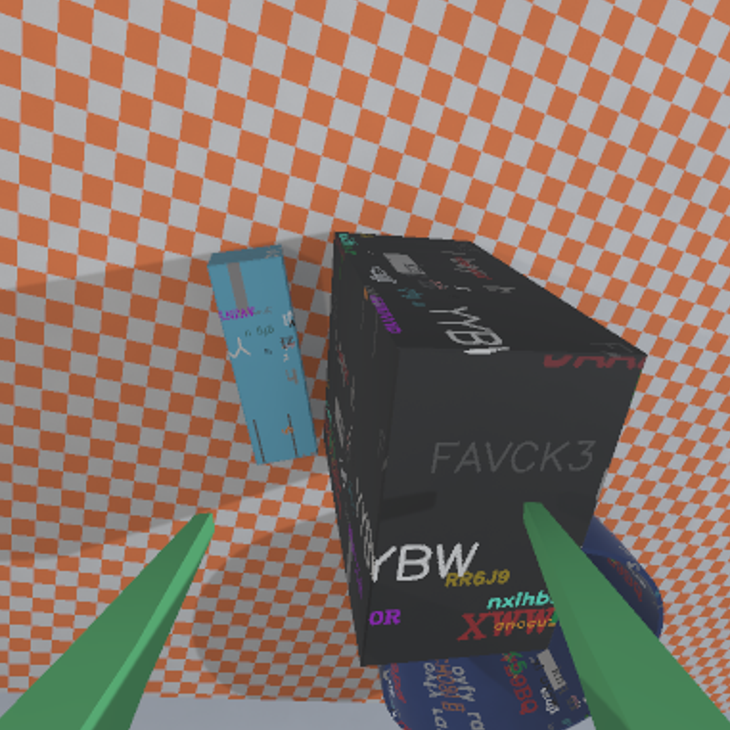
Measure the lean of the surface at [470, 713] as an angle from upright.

2 degrees

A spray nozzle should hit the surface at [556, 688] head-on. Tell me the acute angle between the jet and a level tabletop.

2 degrees

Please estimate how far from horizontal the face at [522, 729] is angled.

89 degrees

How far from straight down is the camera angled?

25 degrees

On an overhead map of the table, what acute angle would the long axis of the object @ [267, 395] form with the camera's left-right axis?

84 degrees

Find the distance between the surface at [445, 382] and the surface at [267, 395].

16.7 centimeters

